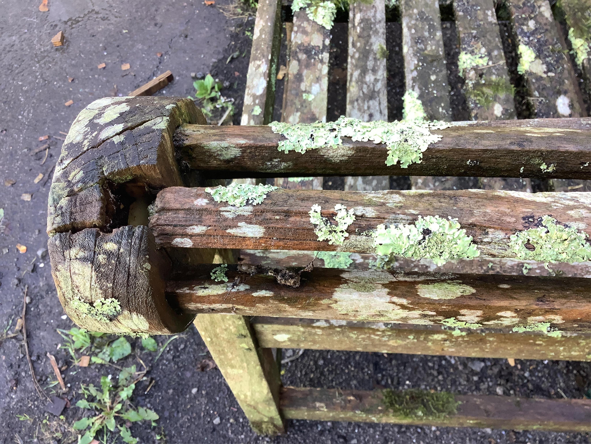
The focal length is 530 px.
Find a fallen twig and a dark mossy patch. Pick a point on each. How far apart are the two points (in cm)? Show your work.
Fallen twig: pixel (26, 349), depth ≈ 104.9 cm
Dark mossy patch: pixel (420, 404), depth ≈ 84.3 cm
Difference in the image plane ≈ 73.5 cm
Depth difference = 104.9 - 84.3 = 20.6 cm
Distance = √(difference in the image plane² + depth difference²) = √(73.5² + 20.6²) = 76.3 cm
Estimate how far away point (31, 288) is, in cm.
111.2
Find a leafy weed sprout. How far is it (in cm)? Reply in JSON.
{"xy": [212, 97], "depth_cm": 128.5}
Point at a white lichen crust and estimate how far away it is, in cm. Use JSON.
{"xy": [358, 130], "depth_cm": 48.9}
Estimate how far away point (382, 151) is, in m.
0.485
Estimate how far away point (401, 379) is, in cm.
98.4
